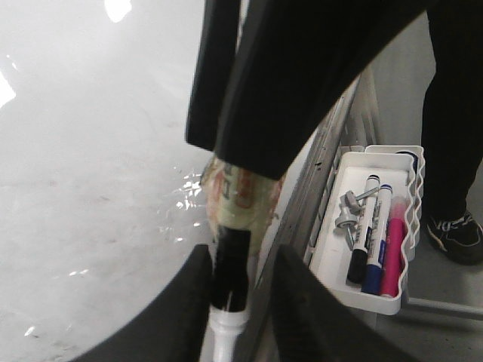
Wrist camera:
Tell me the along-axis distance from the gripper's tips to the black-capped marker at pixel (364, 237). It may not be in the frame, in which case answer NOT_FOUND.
Roughly 0.243m

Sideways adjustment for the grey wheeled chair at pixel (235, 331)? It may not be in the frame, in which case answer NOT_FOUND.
NOT_FOUND

